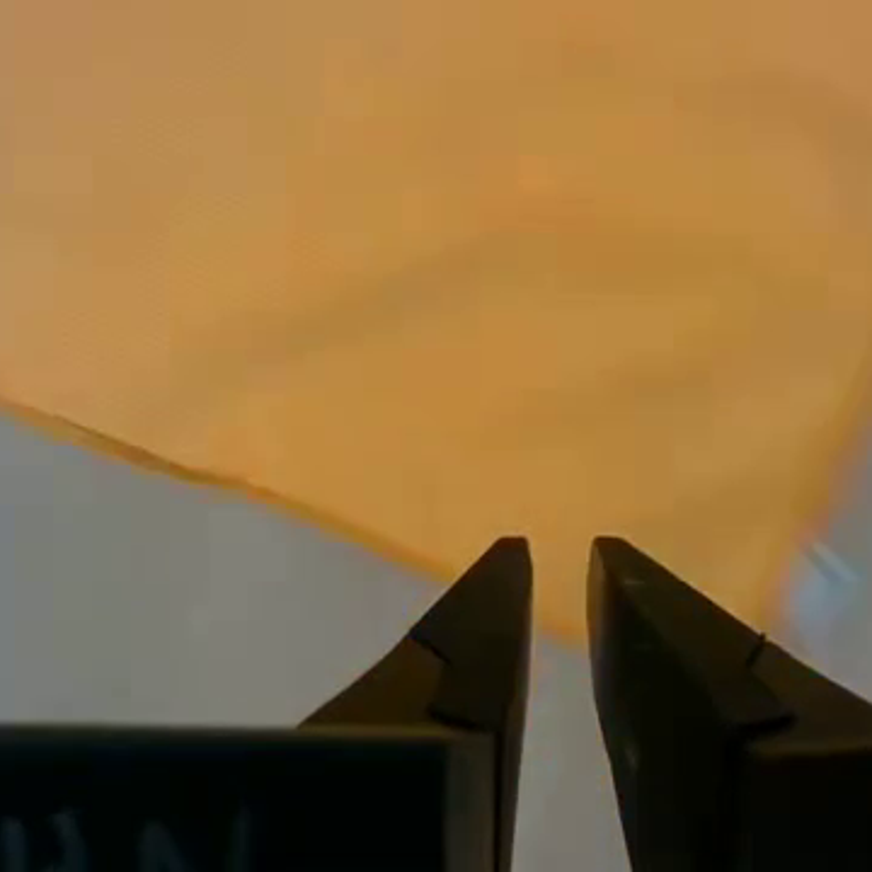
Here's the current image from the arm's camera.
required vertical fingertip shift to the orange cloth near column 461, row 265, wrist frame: 30 mm up
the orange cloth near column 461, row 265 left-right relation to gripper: left
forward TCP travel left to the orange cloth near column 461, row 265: 102 mm
